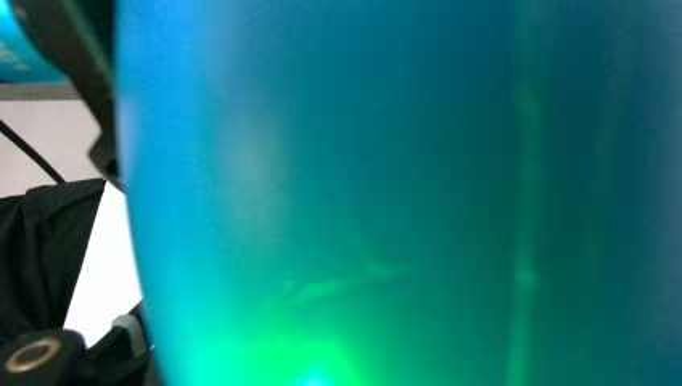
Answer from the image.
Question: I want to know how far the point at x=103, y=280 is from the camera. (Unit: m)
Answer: 0.229m, roughly.

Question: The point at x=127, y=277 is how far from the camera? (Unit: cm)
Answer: Around 22.9cm.

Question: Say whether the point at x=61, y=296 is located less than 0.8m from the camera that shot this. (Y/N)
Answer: Y

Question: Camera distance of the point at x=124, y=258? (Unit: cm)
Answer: I'd say 23.5cm.

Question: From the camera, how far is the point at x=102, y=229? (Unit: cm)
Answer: Approximately 24.6cm.

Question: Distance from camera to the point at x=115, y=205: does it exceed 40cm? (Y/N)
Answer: N

